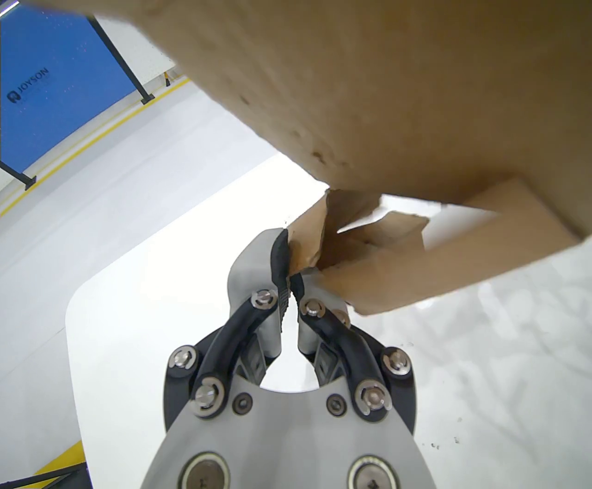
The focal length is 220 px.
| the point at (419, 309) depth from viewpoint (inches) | 9.6 |
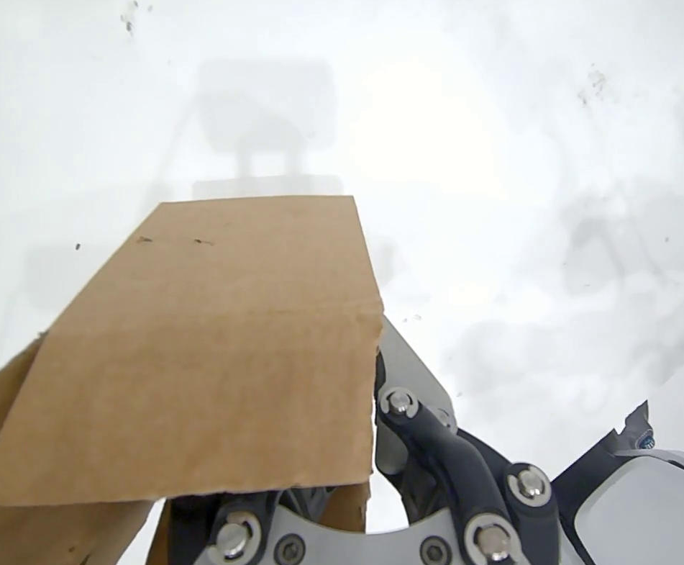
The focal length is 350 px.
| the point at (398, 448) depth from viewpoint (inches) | 3.4 |
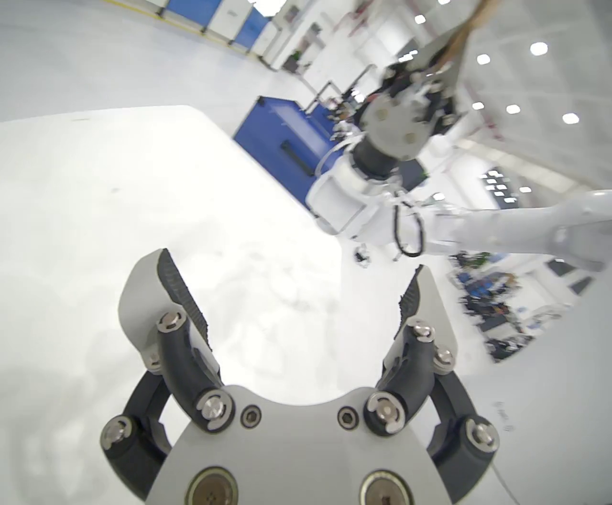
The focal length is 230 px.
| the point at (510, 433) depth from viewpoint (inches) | 10.4 |
